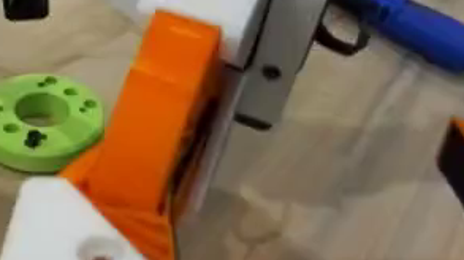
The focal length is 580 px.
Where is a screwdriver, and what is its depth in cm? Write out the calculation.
Location: (439, 37)
Opposite edges: (408, 50), (428, 8)
Size in pixels = √((428 - 408)² + (50 - 8)²) = 47 px
Real size ≈ 4.5 cm
Depth = focal length × real size / size in pixels = 580 × 4.5 / 47 = 55.5 cm
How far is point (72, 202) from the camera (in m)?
0.122
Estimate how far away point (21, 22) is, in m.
0.520
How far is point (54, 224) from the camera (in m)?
0.116
